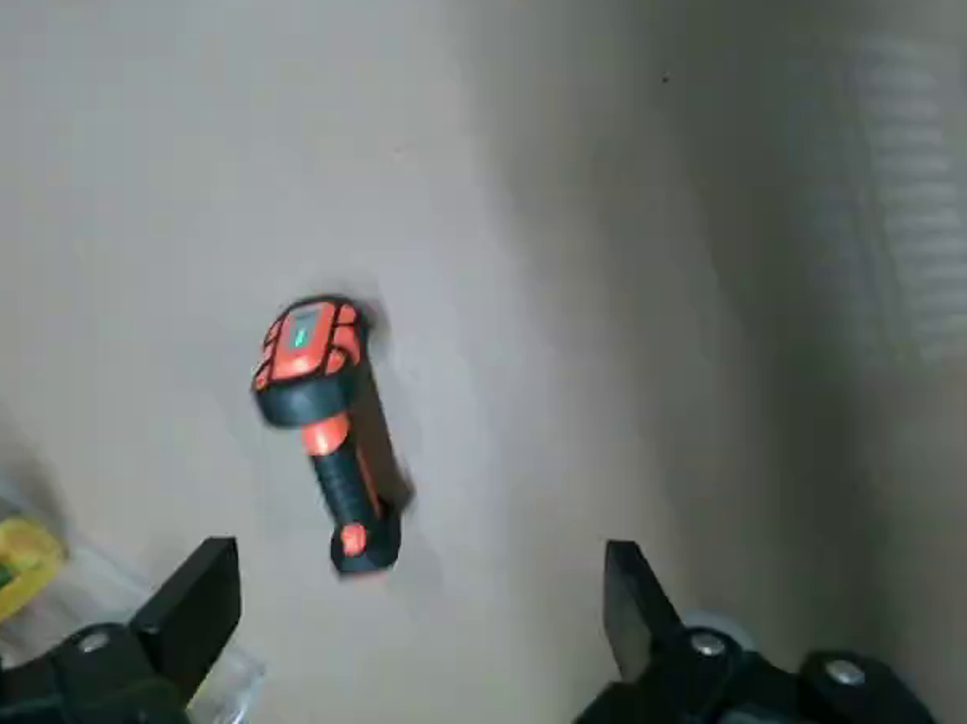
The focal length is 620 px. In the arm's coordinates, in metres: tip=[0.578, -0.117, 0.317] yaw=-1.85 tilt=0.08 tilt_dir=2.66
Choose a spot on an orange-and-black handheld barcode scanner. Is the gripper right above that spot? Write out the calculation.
Orange-and-black handheld barcode scanner: pixel (307, 379)
Spot straight below the gripper: (460, 332)
Gap right in the picture ≈ -0.094 m
Gap up in the picture ≈ -0.013 m
Picture right, in the arm's axes = (cos(yaw), sin(yaw)) = (cos(-1.85), sin(-1.85)) = (-0.276, -0.961)
Picture up, in the arm's axes = (-sin(yaw), cos(yaw)) = (0.961, -0.276)
Move = gap right × picture right + gap up × picture up = -0.094 × (-0.276, -0.961) + (-0.013) × (0.961, -0.276) = (0.013, 0.094) m
New position = tip + move = (0.578, -0.117) + (0.013, 0.094) = (0.591, -0.023) m
Distance to move = √(0.013² + 0.094²) = 0.095 m
Lined up (within 0.02 m)? 0.095 ≥ 0.02, so no
